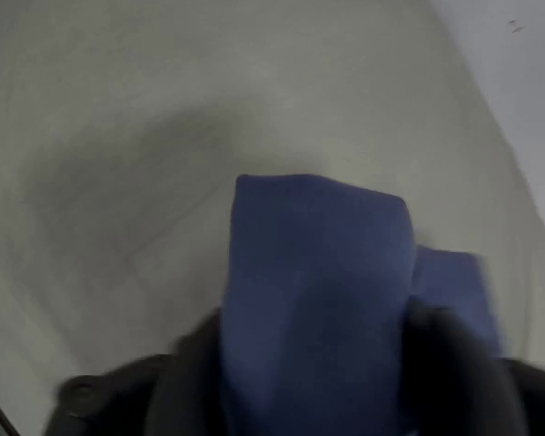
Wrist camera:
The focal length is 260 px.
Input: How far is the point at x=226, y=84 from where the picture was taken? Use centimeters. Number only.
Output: 15.6
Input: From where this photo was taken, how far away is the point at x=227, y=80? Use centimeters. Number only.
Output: 15.7
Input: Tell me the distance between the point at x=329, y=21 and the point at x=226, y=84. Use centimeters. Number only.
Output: 16.7
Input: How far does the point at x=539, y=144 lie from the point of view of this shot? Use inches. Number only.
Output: 25.6
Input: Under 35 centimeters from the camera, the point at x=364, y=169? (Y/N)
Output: Y
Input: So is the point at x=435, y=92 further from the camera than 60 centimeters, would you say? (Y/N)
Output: N
